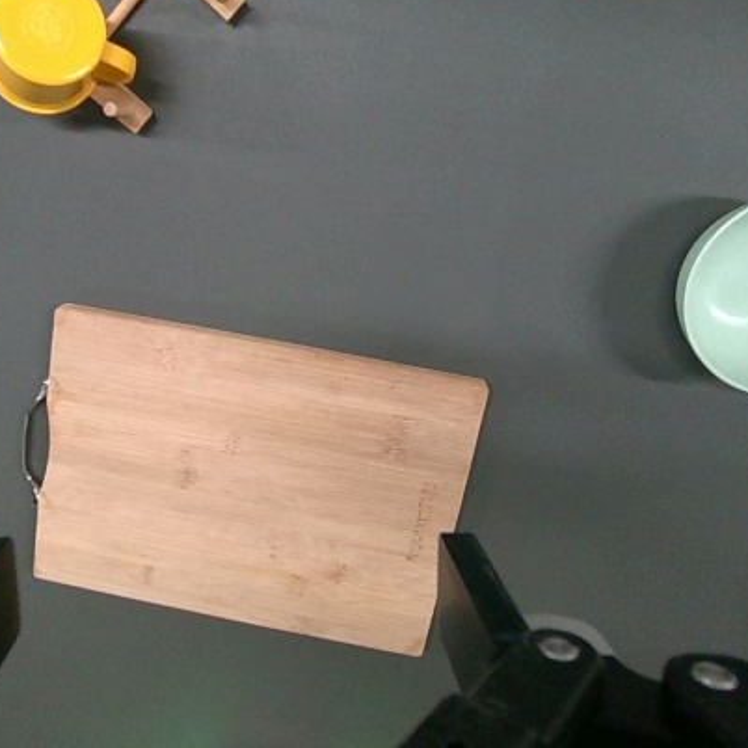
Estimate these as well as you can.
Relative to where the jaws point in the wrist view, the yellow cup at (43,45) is 19.2 cm up.
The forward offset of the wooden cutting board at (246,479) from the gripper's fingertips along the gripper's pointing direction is 39.1 cm.
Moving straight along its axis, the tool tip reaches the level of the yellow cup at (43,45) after 26.7 cm.
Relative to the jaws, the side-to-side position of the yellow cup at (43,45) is 12.4 cm left.
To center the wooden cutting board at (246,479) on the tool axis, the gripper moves 1.3 cm left and 10.5 cm down.
